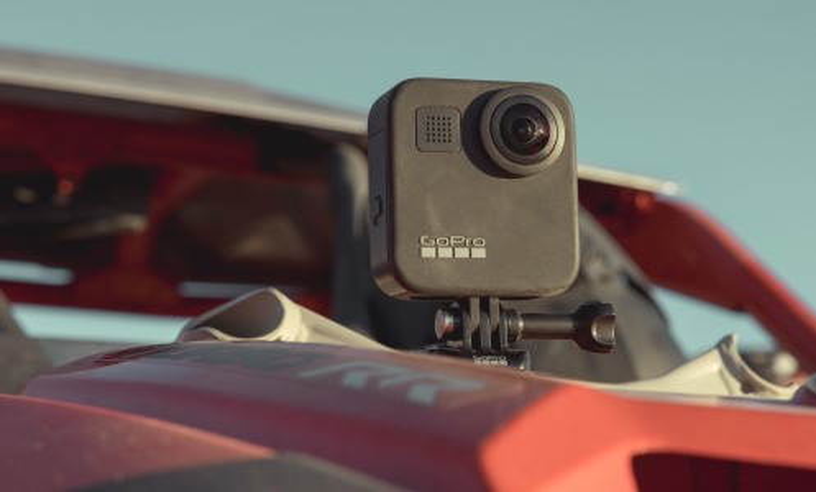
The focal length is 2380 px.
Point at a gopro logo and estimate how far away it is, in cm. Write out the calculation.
Pixel: (452, 246)
Opposite edges: (421, 246), (486, 248)
Size in the image = √((486 - 421)² + (248 - 246)²) = 65 px
Physical size ≈ 2.0 cm
Distance = focal length · physical size / size in the image = 2380 · 2.0 / 65 = 73.2 cm
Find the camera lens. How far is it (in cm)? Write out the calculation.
Pixel: (521, 130)
Opposite edges: (503, 89), (540, 171)
Size in the image = √((540 - 503)² + (171 - 89)²) = 90 px
Physical size ≈ 2.8 cm
Distance = focal length · physical size / size in the image = 2380 · 2.8 / 90 = 74.0 cm
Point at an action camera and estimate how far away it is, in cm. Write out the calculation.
Pixel: (473, 191)
Opposite edges: (452, 81), (493, 296)
Size in the image = √((493 - 452)² + (296 - 81)²) = 219 px
Physical size ≈ 6.8 cm
Distance = focal length · physical size / size in the image = 2380 · 6.8 / 219 = 73.9 cm
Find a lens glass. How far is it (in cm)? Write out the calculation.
Pixel: (524, 130)
Opposite edges: (509, 107), (539, 151)
Size in the image = √((539 - 509)² + (151 - 107)²) = 53 px
Physical size ≈ 1.7 cm
Distance = focal length · physical size / size in the image = 2380 · 1.7 / 53 = 76.3 cm
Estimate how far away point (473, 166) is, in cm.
74.1
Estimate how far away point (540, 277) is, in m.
0.735
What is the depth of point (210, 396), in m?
0.636
